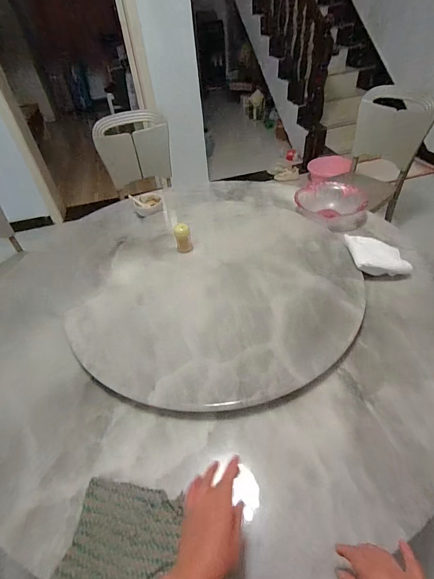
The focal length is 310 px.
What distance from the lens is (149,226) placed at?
1.024m

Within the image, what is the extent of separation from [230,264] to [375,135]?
152.0 cm

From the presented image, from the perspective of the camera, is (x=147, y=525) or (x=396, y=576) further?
(x=147, y=525)

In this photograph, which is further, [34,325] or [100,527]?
[34,325]

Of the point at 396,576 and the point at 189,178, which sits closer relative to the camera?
the point at 396,576

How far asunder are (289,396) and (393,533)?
240mm

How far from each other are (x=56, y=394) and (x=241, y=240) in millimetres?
602

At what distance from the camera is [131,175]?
1865 mm

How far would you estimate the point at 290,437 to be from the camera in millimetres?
554

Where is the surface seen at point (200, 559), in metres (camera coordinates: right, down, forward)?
(-0.018, 0.294, 0.341)

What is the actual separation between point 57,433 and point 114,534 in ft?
0.707

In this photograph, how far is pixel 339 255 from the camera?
83.6cm

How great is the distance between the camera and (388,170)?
69.39 inches

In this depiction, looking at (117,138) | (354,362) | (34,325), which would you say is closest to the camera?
(354,362)

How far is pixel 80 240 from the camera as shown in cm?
98.3

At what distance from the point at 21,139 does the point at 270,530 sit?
7.974 ft

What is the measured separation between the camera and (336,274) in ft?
2.614

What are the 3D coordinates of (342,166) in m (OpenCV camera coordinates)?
(0.915, -0.897, 2.283)

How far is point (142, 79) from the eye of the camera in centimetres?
208.2

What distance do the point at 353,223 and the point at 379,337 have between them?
0.452 meters

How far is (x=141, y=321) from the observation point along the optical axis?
0.723 m

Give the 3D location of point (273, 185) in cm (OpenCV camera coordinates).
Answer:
(22.4, -41.5, 124.8)

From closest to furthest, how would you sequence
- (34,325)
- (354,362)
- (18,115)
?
(354,362) < (34,325) < (18,115)
